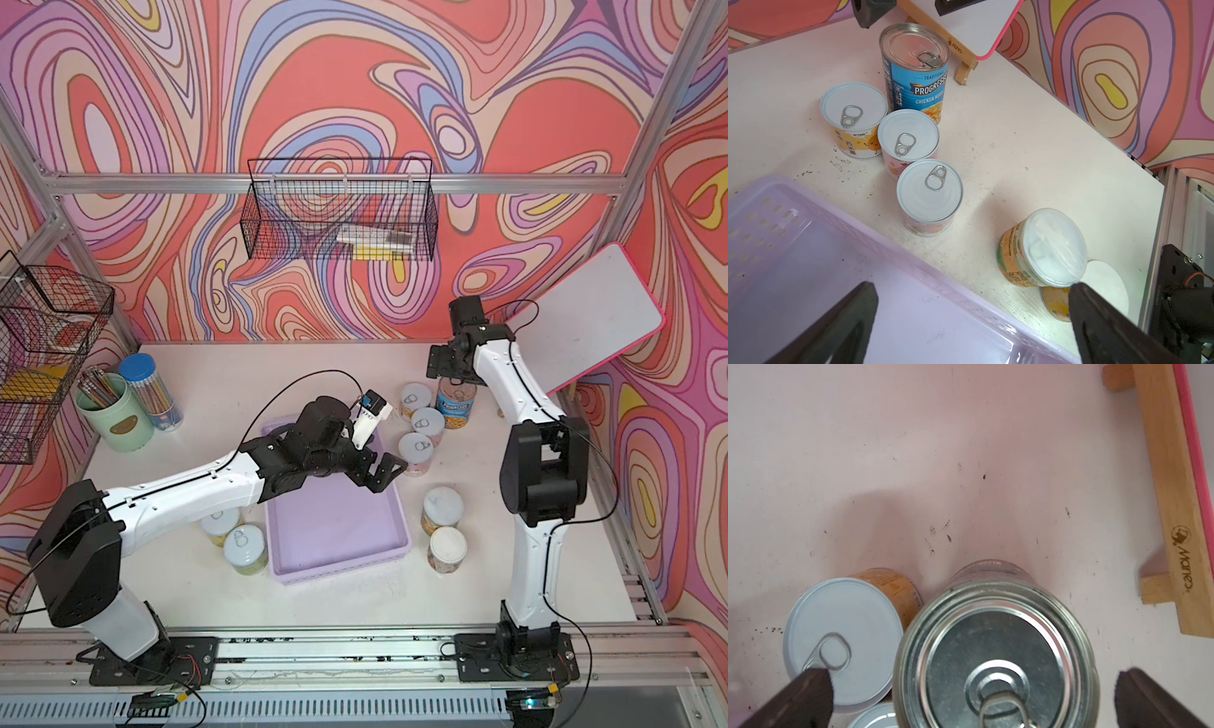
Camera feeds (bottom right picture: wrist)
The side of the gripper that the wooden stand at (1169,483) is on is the right.
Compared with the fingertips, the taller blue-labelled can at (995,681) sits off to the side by 0.007 meters to the right.
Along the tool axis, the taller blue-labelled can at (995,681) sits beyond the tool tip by 0.022 meters.
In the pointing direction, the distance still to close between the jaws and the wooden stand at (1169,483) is 0.106 meters.
